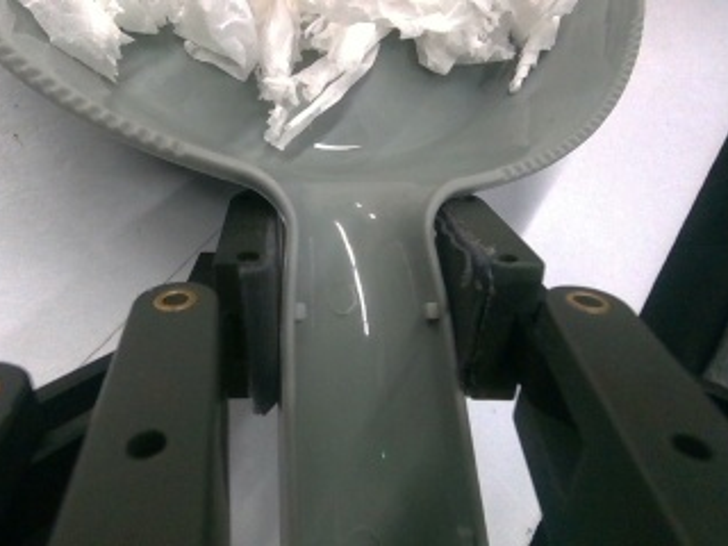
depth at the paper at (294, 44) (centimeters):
12.0
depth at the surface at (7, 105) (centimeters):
10.9
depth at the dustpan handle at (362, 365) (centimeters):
8.7
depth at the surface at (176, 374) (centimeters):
6.1
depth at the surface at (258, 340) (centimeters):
8.2
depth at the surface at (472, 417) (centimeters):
12.7
